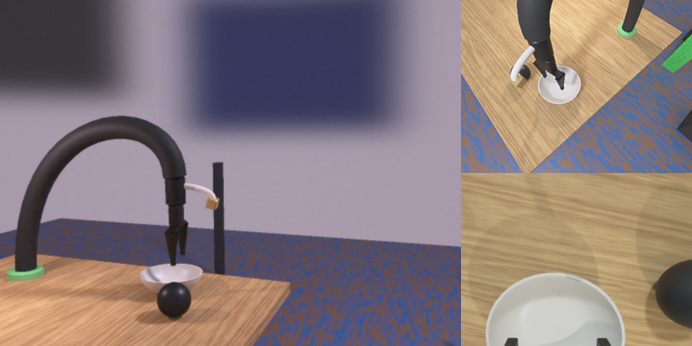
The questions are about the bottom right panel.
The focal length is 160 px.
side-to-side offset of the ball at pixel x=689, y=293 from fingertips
My estimate is 0.116m right.
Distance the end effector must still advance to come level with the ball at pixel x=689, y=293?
Around 0.013m forward.
